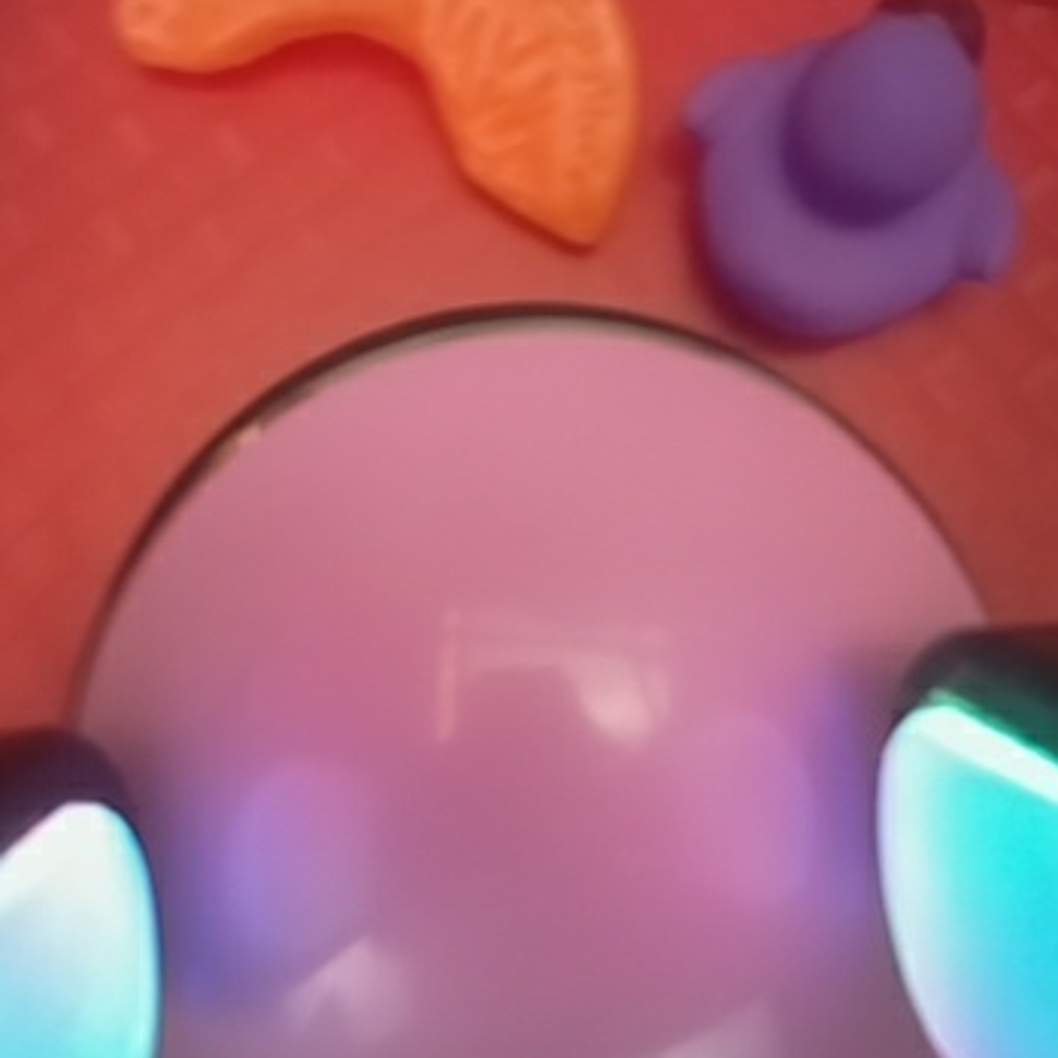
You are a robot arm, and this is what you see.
Q: Which horizontal direction in the frame leads the pink dome to the purple duck?
A: right
Q: With the pink dome as the reference, is the purple duck down or up on screen?
A: up
Q: If the fingers spread to 1.3 cm, is the purple duck too wide for them?
A: yep
